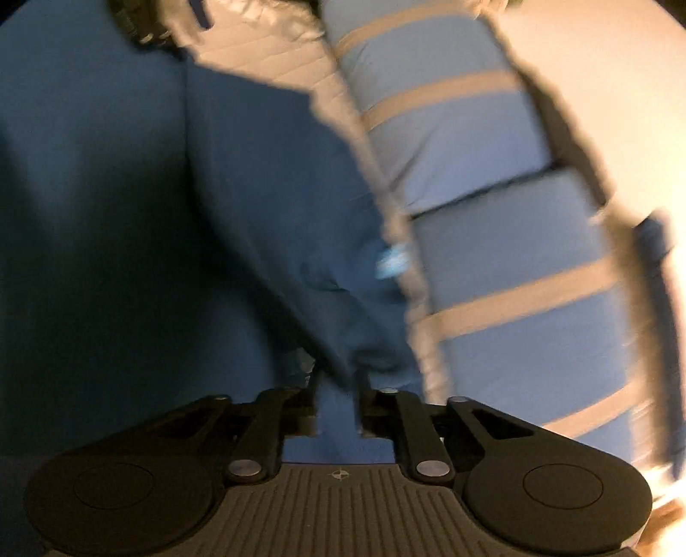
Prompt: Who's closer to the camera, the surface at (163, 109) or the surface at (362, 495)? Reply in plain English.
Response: The surface at (362, 495) is nearer the lens.

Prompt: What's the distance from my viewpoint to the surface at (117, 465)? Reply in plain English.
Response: The surface at (117, 465) sits about 4.8 centimeters away.

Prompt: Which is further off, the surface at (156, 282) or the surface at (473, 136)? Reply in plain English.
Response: The surface at (473, 136), I'd say.

